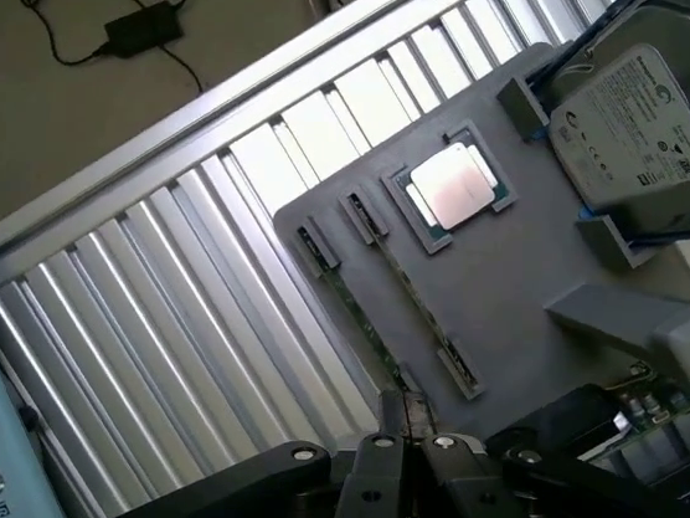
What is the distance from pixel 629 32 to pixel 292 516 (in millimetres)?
205

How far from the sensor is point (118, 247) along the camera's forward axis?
0.325m

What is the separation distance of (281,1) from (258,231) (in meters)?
1.020

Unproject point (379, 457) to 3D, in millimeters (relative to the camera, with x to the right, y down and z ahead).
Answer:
(7, 42, 102)

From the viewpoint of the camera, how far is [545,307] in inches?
11.87

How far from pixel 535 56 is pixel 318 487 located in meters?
0.291

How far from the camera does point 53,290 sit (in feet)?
1.076

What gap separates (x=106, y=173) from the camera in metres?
0.321

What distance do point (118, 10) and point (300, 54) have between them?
110.6 cm

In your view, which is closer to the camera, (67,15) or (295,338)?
(295,338)

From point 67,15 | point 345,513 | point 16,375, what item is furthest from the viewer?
point 67,15

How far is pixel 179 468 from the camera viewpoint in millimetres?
325

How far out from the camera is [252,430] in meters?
0.322

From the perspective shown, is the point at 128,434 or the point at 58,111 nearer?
the point at 128,434

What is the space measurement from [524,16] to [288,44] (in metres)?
0.151

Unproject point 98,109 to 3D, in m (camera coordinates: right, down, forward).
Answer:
(-0.591, -0.357, 1.191)

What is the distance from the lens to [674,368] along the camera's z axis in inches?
6.84

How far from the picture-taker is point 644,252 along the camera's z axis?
0.261 meters

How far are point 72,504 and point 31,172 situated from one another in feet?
3.654

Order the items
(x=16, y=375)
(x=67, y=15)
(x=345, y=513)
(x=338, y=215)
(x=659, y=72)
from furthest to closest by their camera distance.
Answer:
(x=67, y=15) > (x=16, y=375) > (x=338, y=215) > (x=659, y=72) > (x=345, y=513)

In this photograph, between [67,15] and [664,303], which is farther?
[67,15]

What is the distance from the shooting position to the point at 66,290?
328mm

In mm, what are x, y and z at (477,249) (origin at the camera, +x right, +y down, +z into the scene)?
(83, -6, 303)
